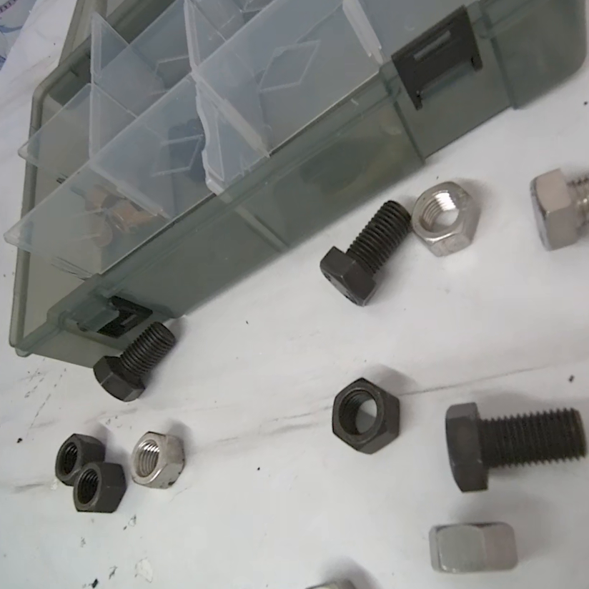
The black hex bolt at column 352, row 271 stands 24 mm high.
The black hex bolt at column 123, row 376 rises 24 mm from the work surface.
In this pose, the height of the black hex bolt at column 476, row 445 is 24 mm.
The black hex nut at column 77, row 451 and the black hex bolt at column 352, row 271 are 179 mm apart.
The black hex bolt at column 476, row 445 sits 145 mm from the camera.
